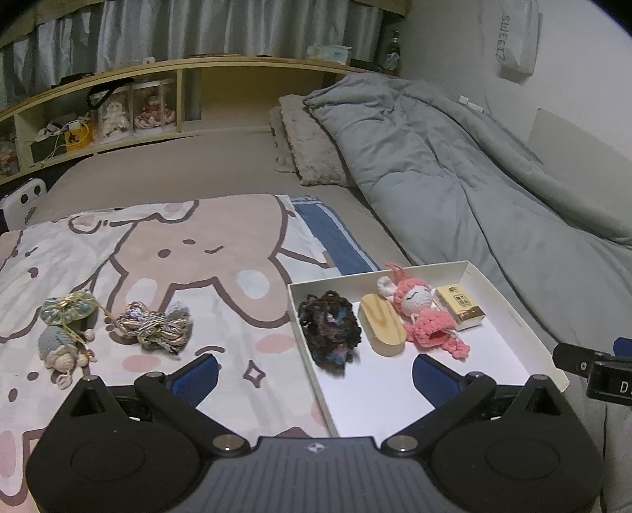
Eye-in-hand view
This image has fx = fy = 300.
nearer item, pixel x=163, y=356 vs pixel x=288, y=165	Pixel x=163, y=356.
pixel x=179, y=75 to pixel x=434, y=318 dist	1049 mm.
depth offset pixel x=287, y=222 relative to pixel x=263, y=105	-588 mm.
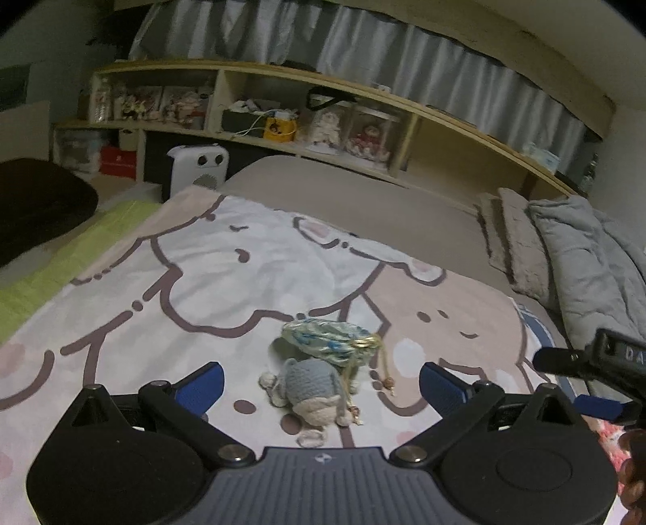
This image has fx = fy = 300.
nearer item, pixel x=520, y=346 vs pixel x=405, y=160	Pixel x=520, y=346.
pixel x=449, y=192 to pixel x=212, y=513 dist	1309 mm.
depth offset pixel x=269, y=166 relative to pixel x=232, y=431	593 mm.
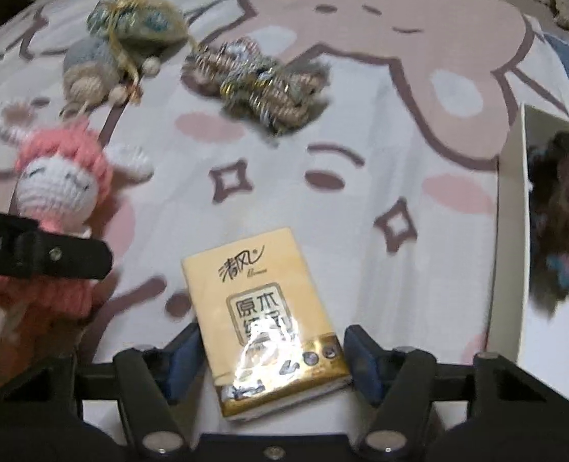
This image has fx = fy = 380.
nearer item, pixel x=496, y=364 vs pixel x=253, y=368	Pixel x=496, y=364.
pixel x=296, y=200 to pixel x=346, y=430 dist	125 mm.
